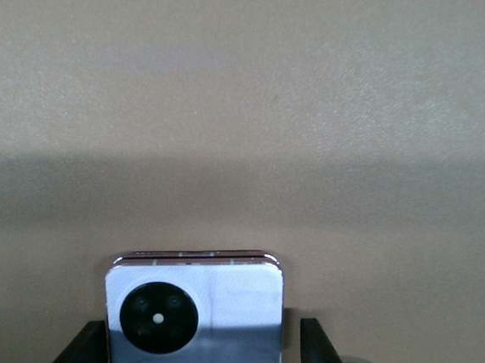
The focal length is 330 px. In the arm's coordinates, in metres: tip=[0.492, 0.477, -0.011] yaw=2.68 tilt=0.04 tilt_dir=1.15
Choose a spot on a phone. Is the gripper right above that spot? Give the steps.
Phone: pixel (193, 327)
Where the gripper would land: (204, 325)
Offset right in the image ≈ -0.002 m
Offset up in the image ≈ 0.016 m
Image right, in the arm's axes = (cos(yaw), sin(yaw)) = (cos(2.68), sin(2.68)) = (-0.895, 0.445)
Image up, in the arm's axes = (-sin(yaw), cos(yaw)) = (-0.445, -0.895)
Move = offset right · image right + offset up · image up = -0.002 · (-0.895, 0.445) + 0.016 · (-0.445, -0.895) = (-0.005, -0.015) m
New position = tip + move = (0.492, 0.477) + (-0.005, -0.015) = (0.487, 0.462) m
Distance to move = √((-0.005)² + (-0.015)²) = 0.016 m
Lined up (within 0.02 m)? 0.016 < 0.02, so yes
